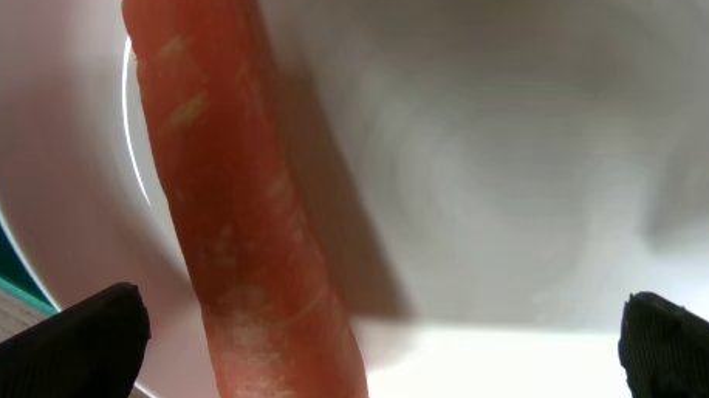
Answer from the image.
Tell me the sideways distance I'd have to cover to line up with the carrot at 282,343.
left: 0.018m
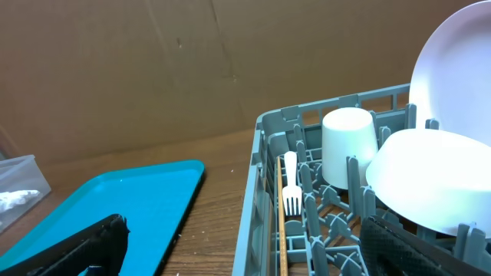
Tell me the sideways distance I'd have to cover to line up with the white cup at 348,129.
right: 0.120m
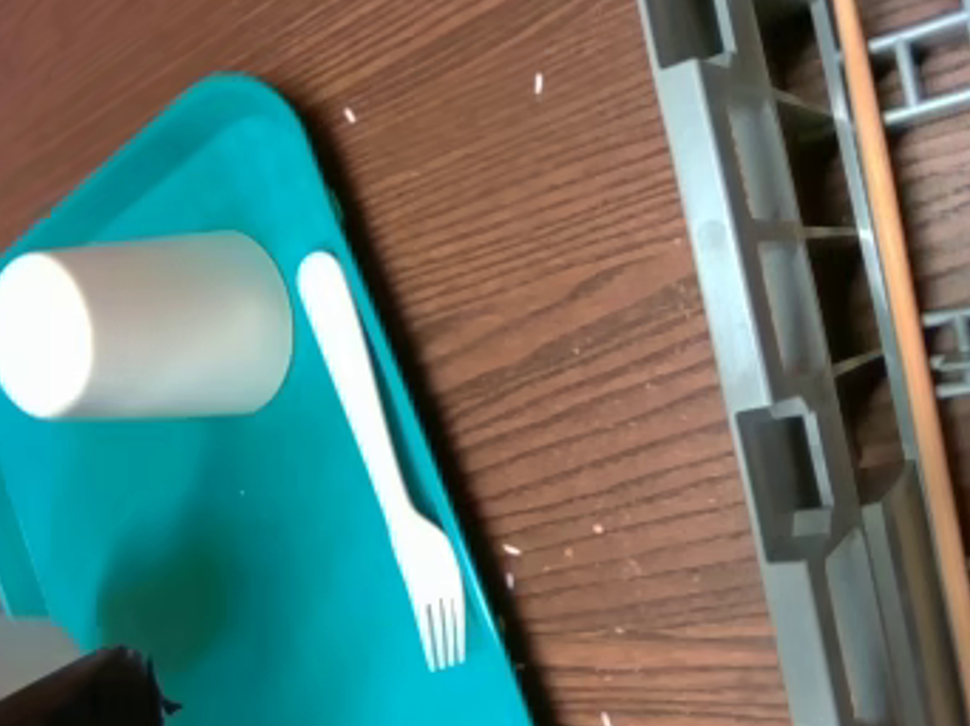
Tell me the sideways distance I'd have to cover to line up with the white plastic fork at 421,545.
left: 0.062m
